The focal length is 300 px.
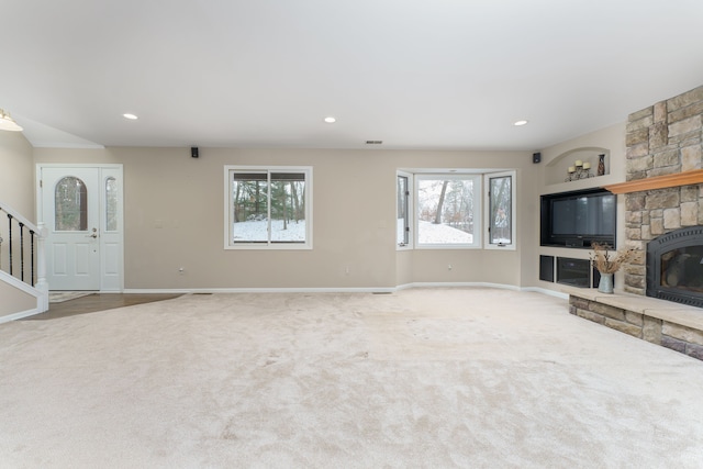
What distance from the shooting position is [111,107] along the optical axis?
3467 millimetres

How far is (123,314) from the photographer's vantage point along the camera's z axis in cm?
384

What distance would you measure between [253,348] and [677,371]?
3.44 m

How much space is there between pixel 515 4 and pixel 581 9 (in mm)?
441

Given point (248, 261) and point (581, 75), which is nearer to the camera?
point (581, 75)

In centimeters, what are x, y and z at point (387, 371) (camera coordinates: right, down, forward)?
(27, 106, 232)

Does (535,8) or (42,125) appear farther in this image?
(42,125)

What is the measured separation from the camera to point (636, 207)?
368 centimetres

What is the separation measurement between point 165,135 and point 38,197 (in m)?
2.70

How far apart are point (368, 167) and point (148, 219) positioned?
3860 mm

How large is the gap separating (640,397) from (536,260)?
370 cm

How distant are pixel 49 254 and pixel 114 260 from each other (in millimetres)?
1095

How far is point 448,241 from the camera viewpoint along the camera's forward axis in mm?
5777

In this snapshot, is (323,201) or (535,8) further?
(323,201)

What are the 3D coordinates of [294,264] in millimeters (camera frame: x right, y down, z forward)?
(-981, 514, 5223)

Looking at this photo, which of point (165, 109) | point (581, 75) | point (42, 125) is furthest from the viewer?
point (42, 125)

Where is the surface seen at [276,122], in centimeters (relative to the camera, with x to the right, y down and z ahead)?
(-99, -147, 395)

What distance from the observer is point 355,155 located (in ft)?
17.3

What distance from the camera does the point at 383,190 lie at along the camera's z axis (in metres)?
5.30

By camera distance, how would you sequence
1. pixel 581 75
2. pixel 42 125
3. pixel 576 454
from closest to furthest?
pixel 576 454, pixel 581 75, pixel 42 125

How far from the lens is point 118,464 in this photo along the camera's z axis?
1.40 meters

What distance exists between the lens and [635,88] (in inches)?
119

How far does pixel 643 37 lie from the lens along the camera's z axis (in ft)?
7.18
